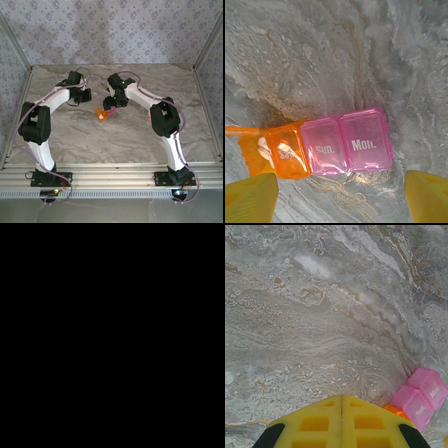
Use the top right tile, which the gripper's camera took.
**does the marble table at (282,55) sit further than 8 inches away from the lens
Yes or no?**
no

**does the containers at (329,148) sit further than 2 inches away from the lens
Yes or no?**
yes

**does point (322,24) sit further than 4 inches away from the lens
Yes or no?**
yes

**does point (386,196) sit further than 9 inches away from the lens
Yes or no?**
no

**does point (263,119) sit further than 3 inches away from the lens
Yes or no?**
yes

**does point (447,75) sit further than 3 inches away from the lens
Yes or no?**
yes

